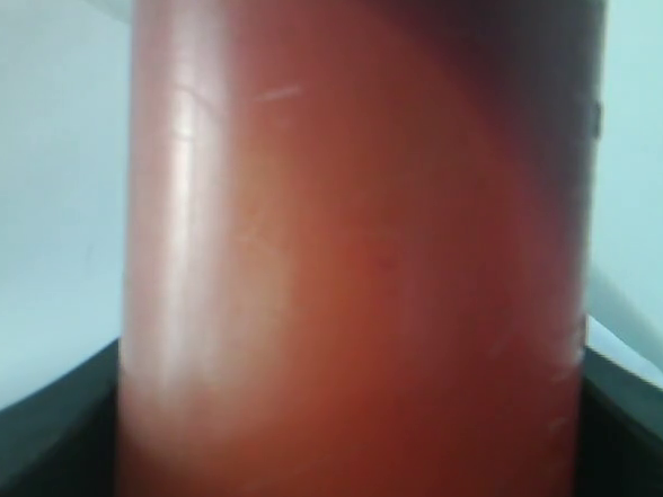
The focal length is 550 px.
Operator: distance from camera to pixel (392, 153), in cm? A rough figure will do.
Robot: ~7 cm
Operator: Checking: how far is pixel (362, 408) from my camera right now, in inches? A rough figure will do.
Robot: ~3 in
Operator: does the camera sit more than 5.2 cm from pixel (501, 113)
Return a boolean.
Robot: True
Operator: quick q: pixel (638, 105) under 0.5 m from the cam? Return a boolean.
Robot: True
